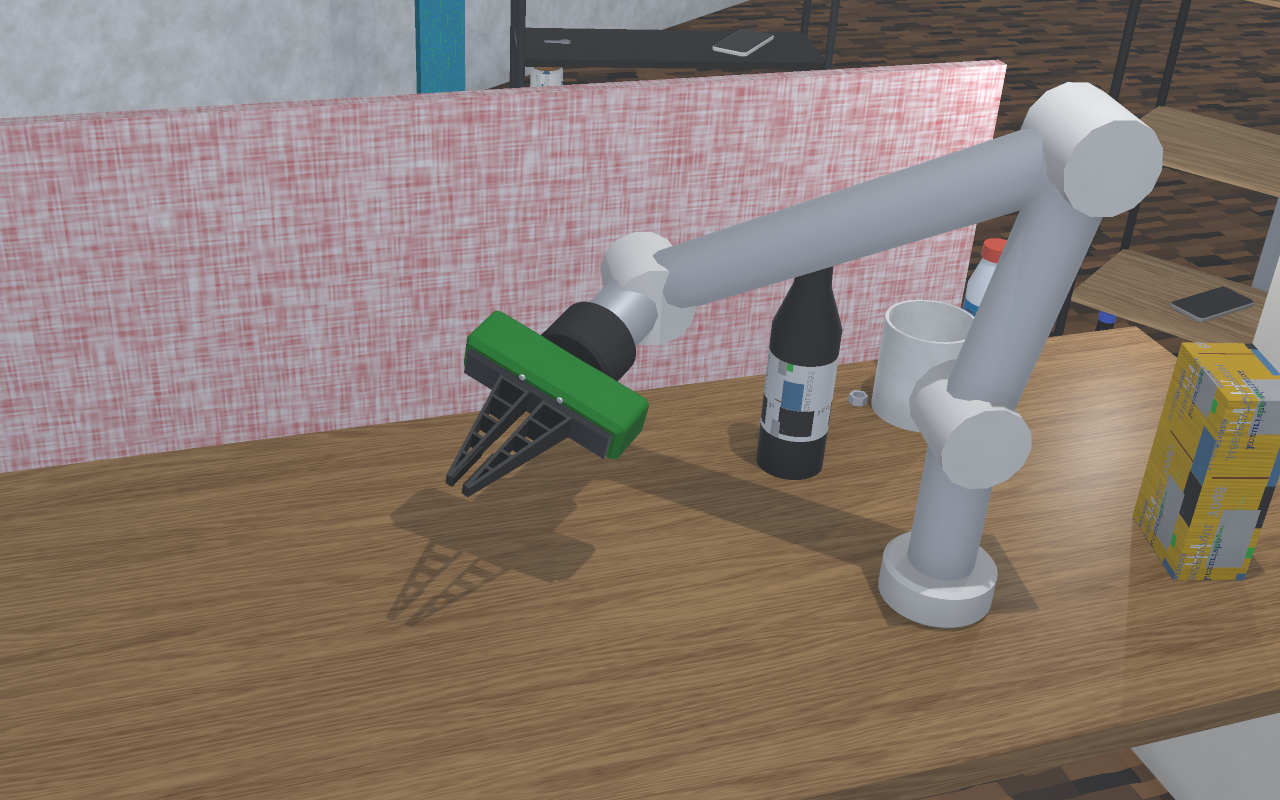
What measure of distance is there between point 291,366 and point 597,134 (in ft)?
1.427

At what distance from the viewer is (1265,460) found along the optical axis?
112.7cm

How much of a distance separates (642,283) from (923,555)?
303mm

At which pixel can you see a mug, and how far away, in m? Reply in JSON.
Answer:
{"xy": [914, 353], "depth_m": 1.323}

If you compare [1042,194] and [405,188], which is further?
[405,188]

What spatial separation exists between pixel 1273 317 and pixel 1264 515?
55.6cm

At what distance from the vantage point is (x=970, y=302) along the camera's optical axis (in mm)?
1410

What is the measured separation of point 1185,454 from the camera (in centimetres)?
116.4

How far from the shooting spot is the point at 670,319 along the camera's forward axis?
1.162m

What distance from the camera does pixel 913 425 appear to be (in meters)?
1.358

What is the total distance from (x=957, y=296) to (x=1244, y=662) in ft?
2.917

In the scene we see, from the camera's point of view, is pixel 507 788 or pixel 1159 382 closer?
pixel 507 788

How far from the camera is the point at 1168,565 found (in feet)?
3.909

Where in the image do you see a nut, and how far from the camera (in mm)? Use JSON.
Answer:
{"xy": [858, 398], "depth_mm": 1391}

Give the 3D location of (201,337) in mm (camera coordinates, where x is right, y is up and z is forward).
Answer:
(-482, 69, 1592)

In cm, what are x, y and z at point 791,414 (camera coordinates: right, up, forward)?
(13.0, -1.2, 124.5)

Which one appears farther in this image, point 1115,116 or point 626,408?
point 626,408

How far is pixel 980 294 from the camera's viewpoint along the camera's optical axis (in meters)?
1.397

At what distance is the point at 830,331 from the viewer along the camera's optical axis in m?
1.212
